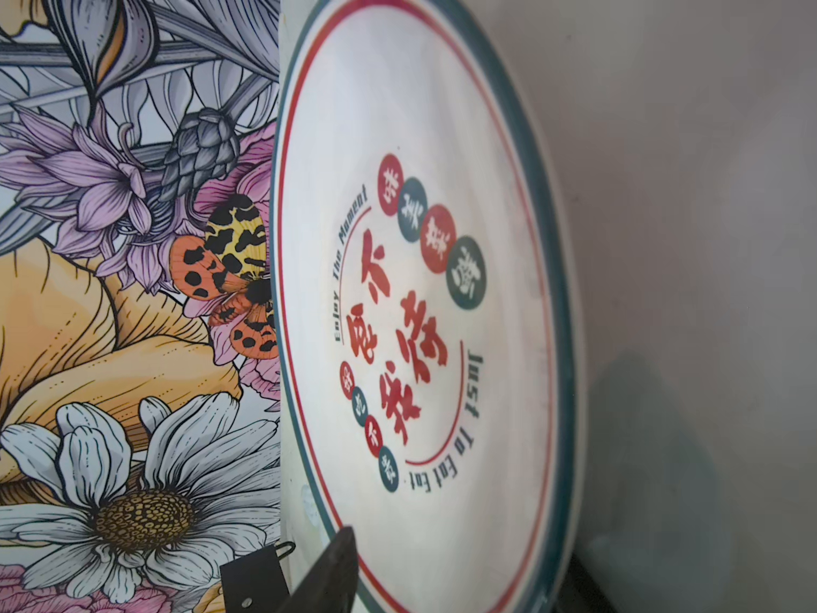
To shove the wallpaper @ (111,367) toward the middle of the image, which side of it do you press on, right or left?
left
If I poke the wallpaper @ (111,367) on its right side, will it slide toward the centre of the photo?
no
